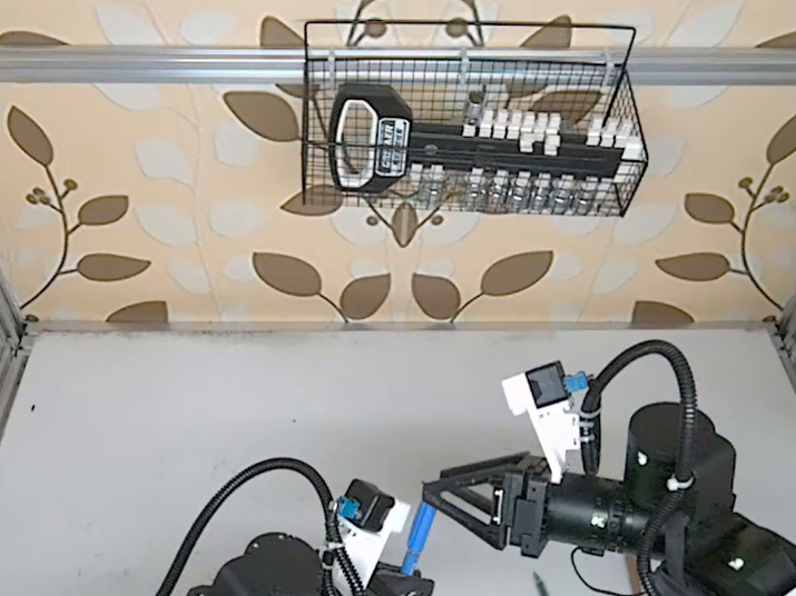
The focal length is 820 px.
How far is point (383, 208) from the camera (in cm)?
111.8
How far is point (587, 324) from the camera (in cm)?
124.5
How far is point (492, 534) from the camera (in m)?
0.635
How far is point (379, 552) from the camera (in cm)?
63.1
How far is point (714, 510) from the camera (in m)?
0.569
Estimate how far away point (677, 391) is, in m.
0.525
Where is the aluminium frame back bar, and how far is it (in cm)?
(562, 63), 91.5 cm
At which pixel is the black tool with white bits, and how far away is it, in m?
(523, 136), 0.832 m
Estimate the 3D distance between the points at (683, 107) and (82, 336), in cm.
87.1
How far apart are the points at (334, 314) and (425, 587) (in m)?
0.624
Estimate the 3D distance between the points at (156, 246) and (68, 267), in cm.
14.2
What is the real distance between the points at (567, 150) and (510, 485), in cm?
40.4
